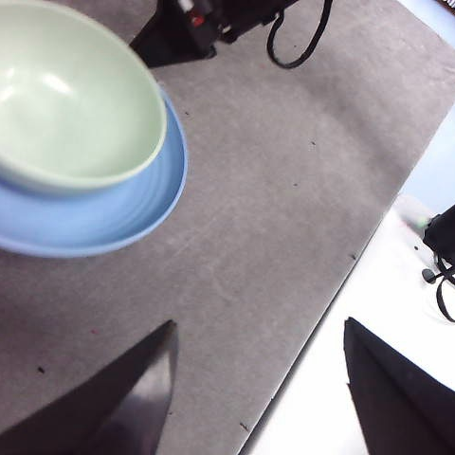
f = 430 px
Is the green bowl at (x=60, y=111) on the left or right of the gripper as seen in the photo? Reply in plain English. Aligning the TCP with the green bowl at (x=60, y=111) requires a shift to the left.
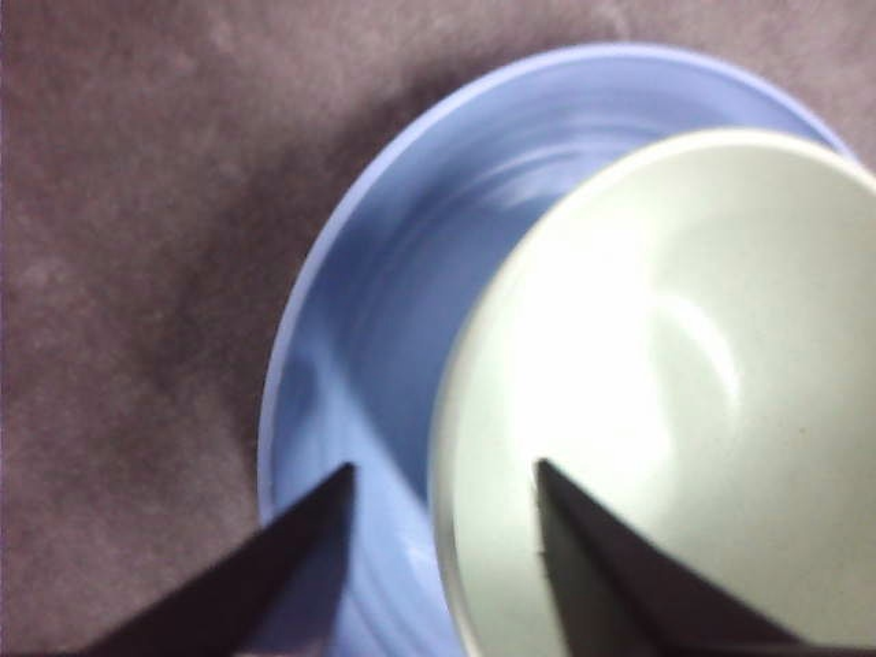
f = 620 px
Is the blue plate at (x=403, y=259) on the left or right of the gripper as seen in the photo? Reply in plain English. Aligning the TCP with the blue plate at (x=403, y=259) requires a shift to the left.
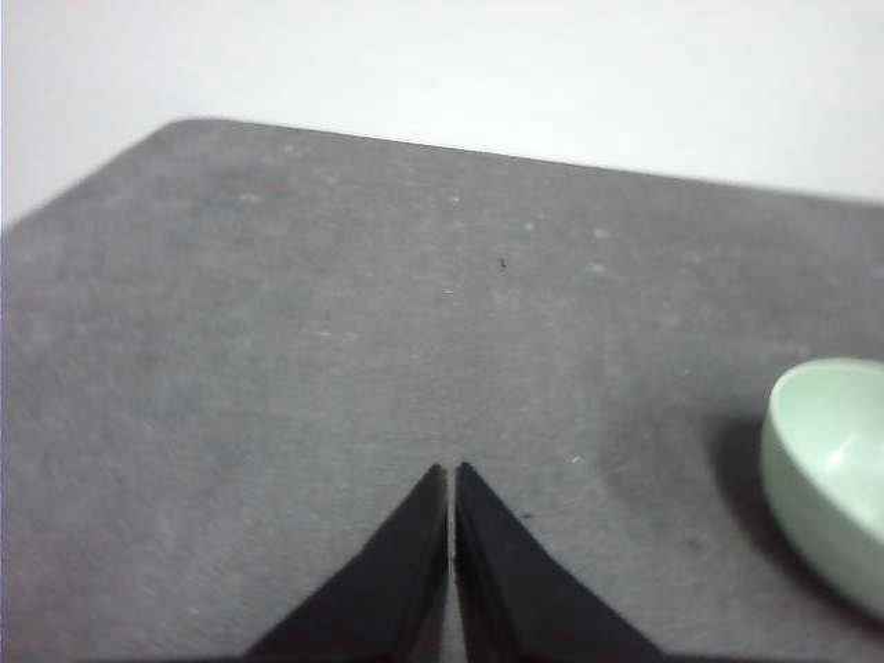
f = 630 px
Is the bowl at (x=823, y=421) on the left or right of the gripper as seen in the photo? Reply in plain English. Aligning the TCP with the bowl at (x=823, y=421) requires a shift to the right.
